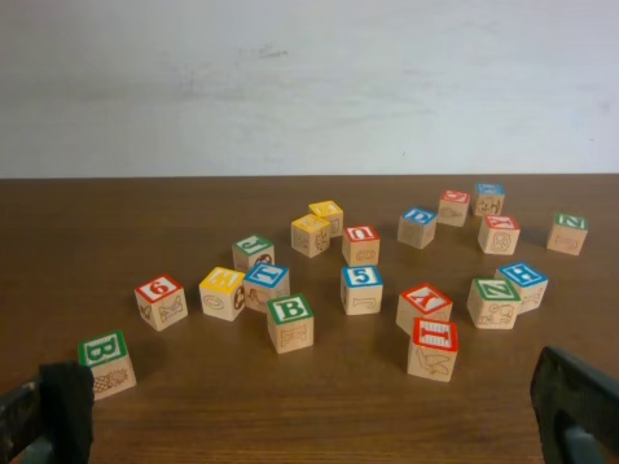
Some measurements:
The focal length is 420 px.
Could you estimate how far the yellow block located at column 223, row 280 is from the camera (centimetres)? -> 35.9 cm
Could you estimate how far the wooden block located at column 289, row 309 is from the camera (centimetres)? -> 32.7 cm
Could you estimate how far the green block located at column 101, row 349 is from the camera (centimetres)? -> 29.3 cm
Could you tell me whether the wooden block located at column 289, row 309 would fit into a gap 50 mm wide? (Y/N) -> Y
